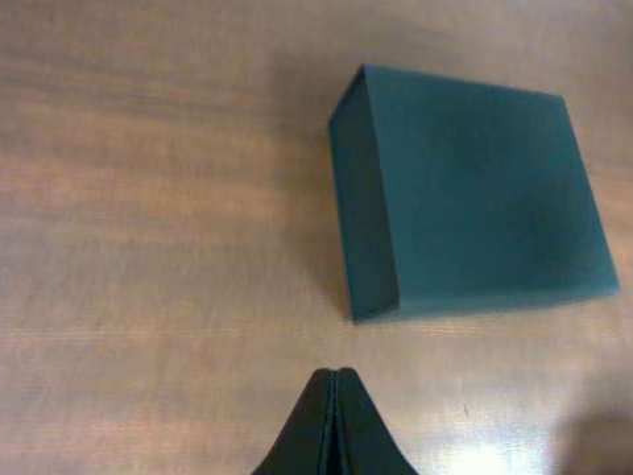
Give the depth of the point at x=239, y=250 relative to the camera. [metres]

0.328

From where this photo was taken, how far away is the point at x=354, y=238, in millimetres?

335

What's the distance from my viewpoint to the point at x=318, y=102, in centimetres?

39.4

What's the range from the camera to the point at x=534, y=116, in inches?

14.1

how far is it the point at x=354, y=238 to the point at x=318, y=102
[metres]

0.141

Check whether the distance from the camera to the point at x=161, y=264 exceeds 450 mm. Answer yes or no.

No.

